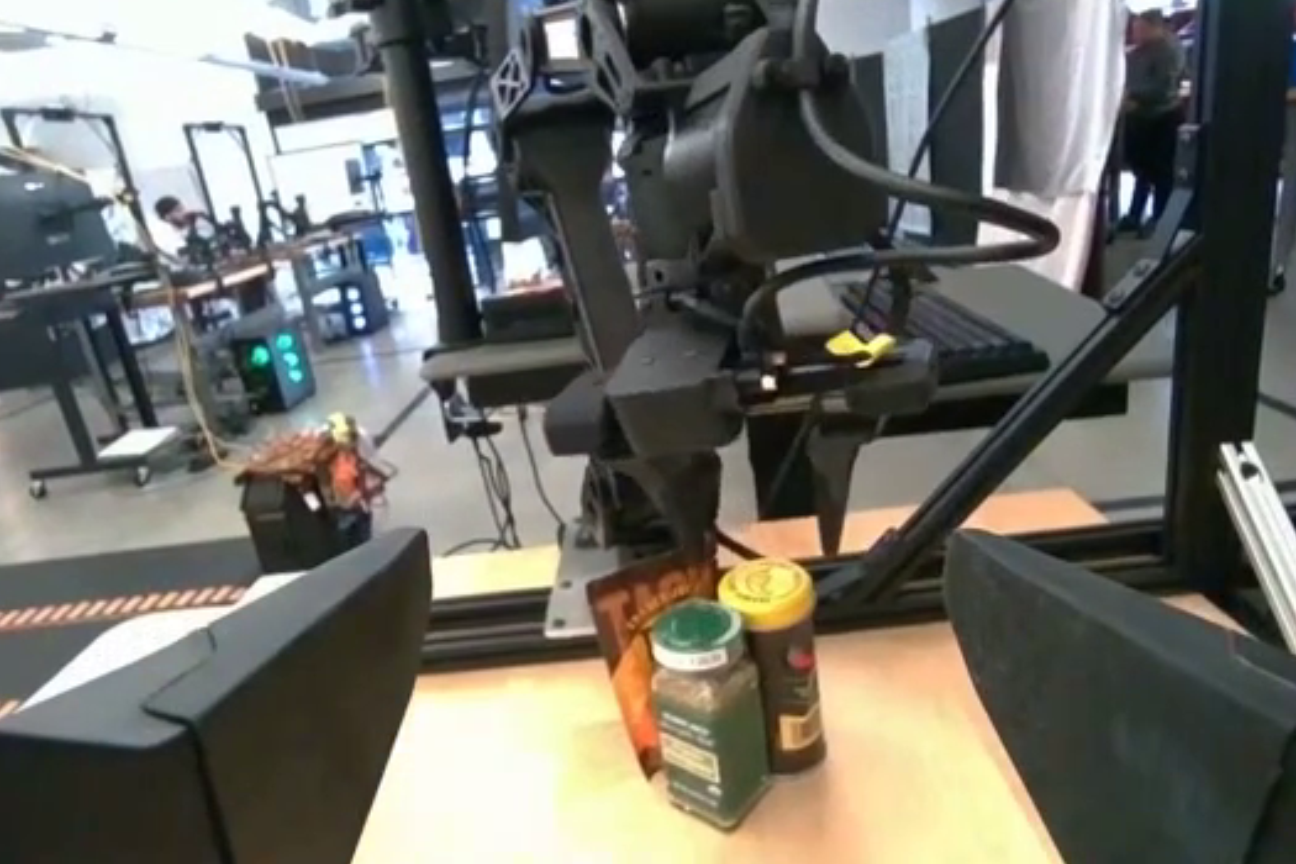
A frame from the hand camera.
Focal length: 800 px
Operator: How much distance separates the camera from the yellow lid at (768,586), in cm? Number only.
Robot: 41.1
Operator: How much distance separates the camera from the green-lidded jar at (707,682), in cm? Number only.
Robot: 37.9
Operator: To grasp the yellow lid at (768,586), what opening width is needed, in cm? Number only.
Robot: 4.7
